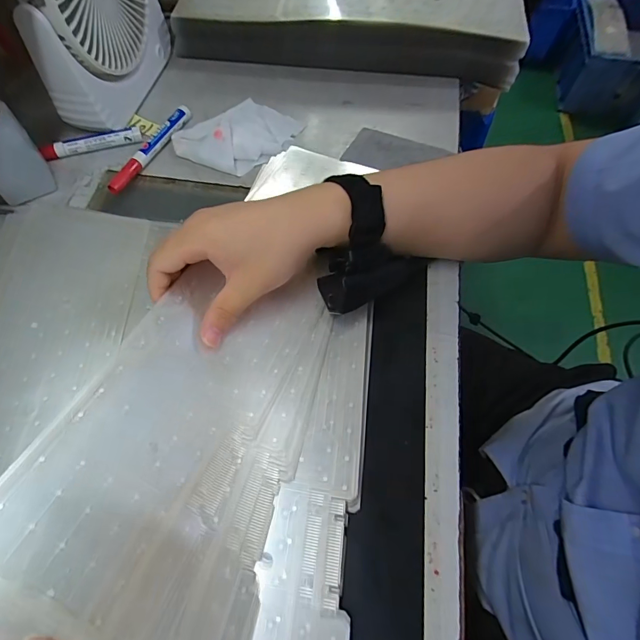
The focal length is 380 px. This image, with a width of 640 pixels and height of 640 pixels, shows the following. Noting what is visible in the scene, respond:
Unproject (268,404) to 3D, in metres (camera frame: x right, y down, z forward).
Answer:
(-0.039, 0.062, 0.278)

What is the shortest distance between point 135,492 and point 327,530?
0.123 metres

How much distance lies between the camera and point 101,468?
0.218m

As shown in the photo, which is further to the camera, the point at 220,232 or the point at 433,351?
the point at 433,351

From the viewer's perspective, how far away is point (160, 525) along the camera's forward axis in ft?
0.723

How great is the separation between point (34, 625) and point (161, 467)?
0.297 feet

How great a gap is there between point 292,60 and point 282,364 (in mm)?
437

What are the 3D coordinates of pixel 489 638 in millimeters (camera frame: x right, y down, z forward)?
(161, 312, 404)

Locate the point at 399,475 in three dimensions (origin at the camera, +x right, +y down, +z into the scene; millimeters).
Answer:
(54, 110, 282)

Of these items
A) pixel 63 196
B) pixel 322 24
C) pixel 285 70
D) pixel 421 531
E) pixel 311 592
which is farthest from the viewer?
pixel 285 70

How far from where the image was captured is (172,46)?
0.500 metres

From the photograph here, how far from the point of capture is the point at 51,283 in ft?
1.027

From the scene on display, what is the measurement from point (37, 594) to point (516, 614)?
40.7cm

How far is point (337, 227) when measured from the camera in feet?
0.922

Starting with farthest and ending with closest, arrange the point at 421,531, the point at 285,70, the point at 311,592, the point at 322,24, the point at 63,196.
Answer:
the point at 285,70 > the point at 322,24 > the point at 63,196 > the point at 421,531 > the point at 311,592

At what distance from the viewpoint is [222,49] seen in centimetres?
50.0

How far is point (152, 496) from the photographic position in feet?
0.737

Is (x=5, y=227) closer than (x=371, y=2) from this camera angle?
Yes

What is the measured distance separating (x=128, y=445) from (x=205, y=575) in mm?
89

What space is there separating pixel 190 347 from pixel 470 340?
21.02 inches

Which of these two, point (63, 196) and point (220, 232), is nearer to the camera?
point (220, 232)

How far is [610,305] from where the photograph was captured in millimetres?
680

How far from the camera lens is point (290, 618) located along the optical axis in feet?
0.750
